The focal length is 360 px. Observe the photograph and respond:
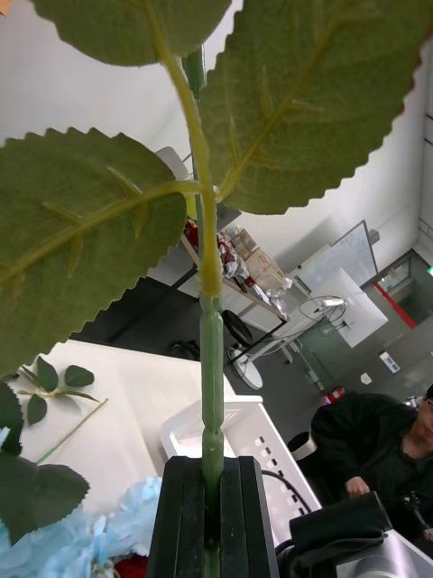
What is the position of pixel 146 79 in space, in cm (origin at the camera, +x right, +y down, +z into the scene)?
(-34.8, -107.7, 179.7)

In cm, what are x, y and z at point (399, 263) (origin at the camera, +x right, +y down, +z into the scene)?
(317.0, -44.6, 604.5)

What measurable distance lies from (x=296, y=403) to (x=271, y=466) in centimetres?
387.6

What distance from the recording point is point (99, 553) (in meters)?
0.33

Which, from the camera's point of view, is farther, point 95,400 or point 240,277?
point 240,277

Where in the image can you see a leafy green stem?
(210, 361)

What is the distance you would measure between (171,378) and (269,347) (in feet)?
10.59

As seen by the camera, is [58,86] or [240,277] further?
[240,277]

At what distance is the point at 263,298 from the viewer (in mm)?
2825

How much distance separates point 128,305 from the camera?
2508 millimetres

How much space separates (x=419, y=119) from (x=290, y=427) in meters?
3.25

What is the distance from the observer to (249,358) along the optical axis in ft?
12.13

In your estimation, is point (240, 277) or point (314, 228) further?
point (314, 228)

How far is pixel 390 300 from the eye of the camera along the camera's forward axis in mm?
5991

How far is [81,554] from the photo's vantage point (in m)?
0.31

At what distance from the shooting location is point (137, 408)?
0.63m

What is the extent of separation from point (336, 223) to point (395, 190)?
848 mm

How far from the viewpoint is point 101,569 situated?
326 mm
